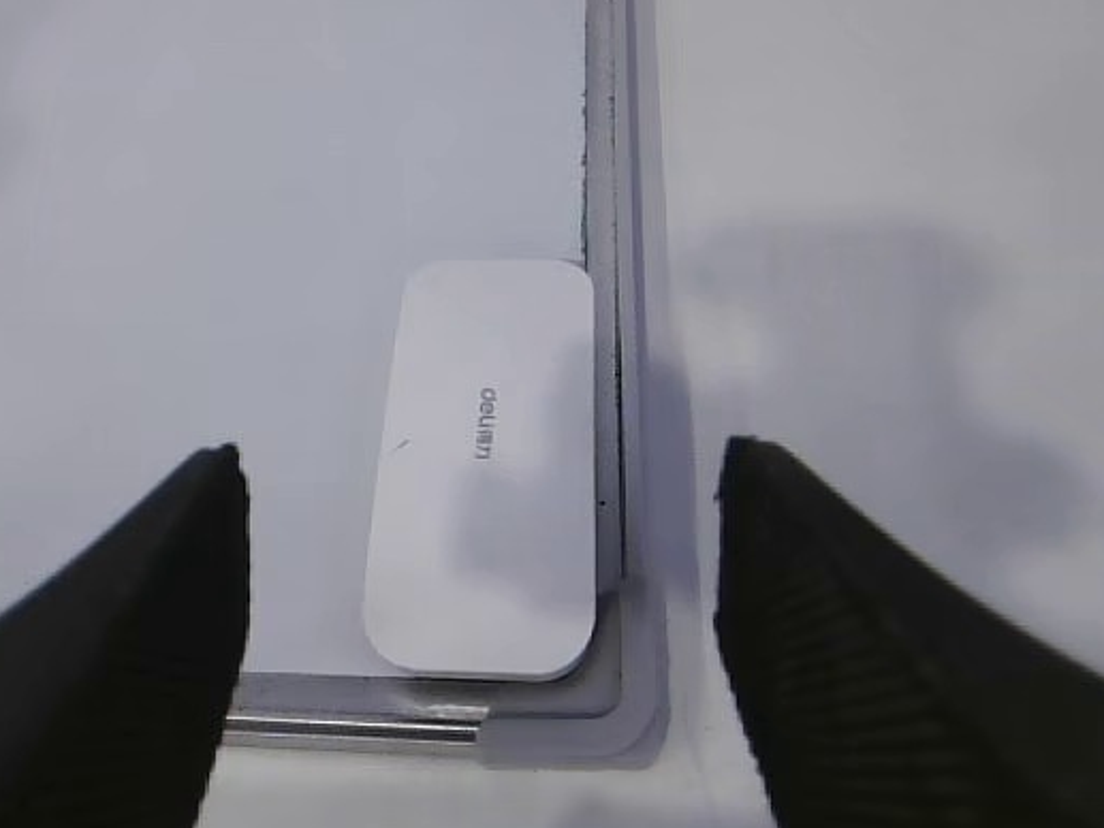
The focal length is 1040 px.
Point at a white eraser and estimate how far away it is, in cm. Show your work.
Pixel: (483, 468)
Edge pixels: (379, 470), (594, 470)
Apparent size = 594 - 379 = 215 px
Physical size ≈ 6.2 cm
Distance from the camera = focal length × physical size / apparent size = 1040 × 6.2 / 215 = 30.0 cm
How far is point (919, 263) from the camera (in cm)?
38.0
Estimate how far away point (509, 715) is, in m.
0.285
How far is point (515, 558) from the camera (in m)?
0.285
